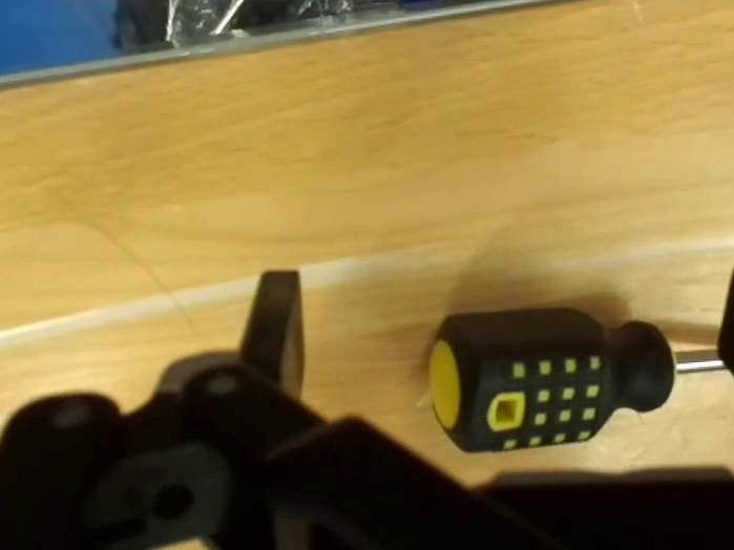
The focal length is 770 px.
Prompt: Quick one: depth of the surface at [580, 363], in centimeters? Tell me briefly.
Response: Roughly 20.7 centimeters from the viewpoint.

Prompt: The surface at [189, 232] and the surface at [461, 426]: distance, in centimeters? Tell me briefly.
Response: My estimate is 9.5 centimeters.

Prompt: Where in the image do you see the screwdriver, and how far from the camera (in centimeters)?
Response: [529, 379], 20.5 centimeters

